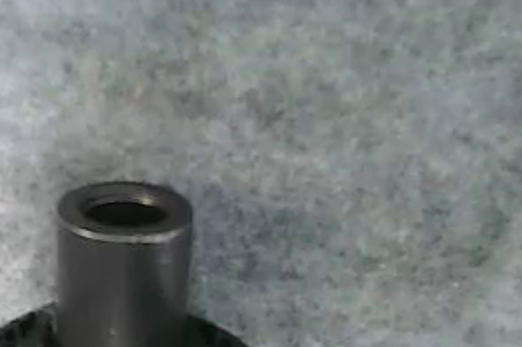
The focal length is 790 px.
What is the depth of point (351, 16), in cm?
10.6
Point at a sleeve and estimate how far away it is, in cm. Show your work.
Position in the image: (124, 280)
Edges: (53, 313), (185, 318)
Size in pixels = sqrt((185 - 53)**2 + (318 - 313)**2) = 132 px
Actual size ~ 1.8 cm
Distance = focal length * actual size / size in pixels = 790 * 1.8 / 132 = 10.8 cm
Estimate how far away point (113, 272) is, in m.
0.100
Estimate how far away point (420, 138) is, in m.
0.112
